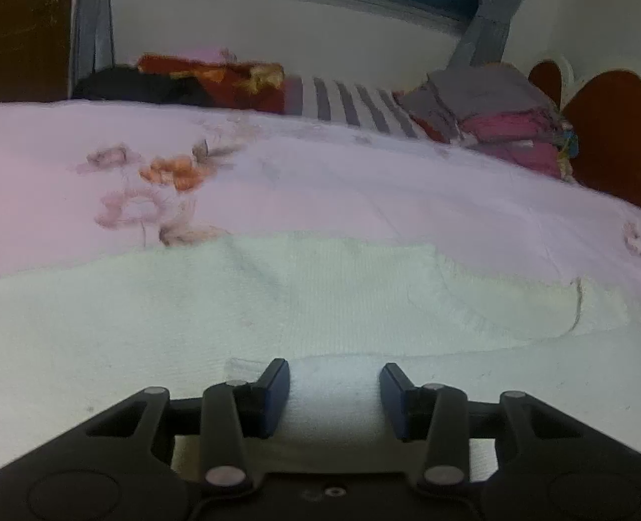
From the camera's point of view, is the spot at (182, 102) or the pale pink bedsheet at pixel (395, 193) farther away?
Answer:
I think the spot at (182, 102).
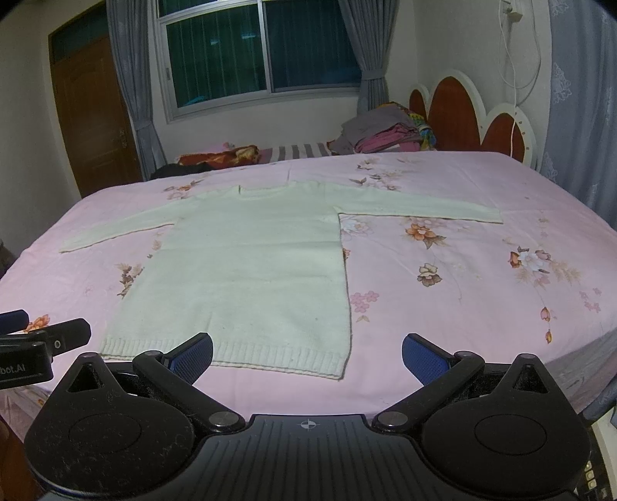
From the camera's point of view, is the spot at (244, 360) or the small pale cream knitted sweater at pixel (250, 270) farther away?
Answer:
I think the small pale cream knitted sweater at pixel (250, 270).
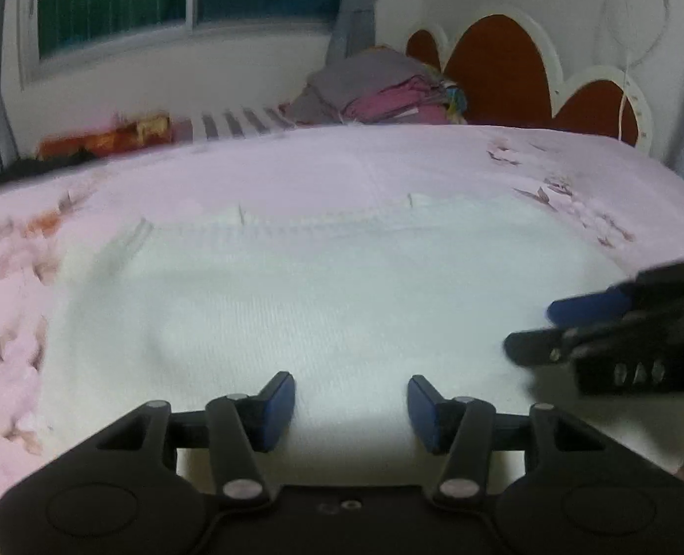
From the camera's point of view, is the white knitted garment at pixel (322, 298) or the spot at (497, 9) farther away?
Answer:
I think the spot at (497, 9).
